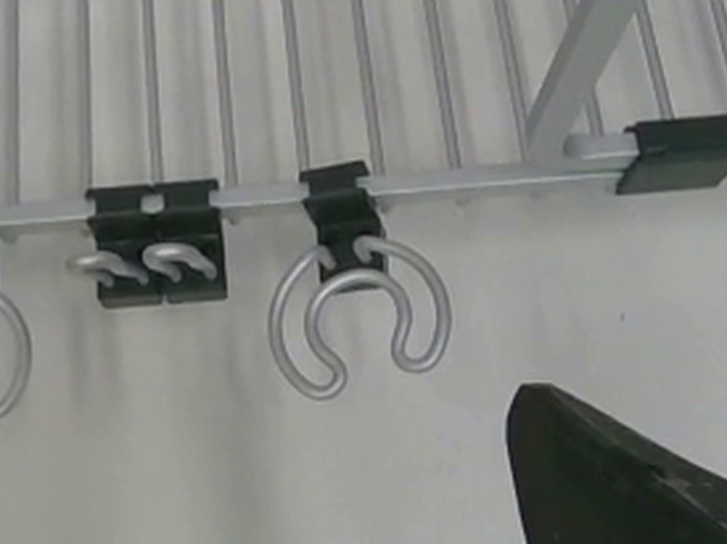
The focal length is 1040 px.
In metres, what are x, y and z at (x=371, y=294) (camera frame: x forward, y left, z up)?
(0.365, -0.002, -0.008)

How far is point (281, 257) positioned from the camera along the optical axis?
368 mm

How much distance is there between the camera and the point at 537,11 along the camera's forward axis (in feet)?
1.323

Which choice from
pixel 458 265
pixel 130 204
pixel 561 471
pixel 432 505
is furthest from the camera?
pixel 458 265

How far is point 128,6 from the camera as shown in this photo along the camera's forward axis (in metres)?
0.395

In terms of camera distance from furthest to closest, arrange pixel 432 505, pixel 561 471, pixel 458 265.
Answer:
pixel 458 265 > pixel 432 505 > pixel 561 471

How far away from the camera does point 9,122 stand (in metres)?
0.375

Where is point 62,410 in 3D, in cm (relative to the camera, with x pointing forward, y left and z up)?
(34.5, 10.3, -4.8)

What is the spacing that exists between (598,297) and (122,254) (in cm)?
16.6

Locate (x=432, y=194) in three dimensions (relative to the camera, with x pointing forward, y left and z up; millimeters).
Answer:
(308, -19, 23)

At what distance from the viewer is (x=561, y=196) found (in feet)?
1.248

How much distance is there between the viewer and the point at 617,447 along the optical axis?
0.118m

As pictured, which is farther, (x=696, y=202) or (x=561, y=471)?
(x=696, y=202)

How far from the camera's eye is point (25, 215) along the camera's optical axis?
29.7cm

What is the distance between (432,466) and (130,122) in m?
0.165

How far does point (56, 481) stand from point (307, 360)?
0.094 metres

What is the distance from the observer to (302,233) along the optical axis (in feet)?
1.214

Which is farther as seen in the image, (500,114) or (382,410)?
(500,114)

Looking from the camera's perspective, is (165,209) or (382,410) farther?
(382,410)

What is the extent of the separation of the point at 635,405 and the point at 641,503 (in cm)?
26.2

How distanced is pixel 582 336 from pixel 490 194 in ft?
0.256

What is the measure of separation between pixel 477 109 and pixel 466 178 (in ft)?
0.291

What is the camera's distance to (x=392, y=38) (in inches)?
15.62
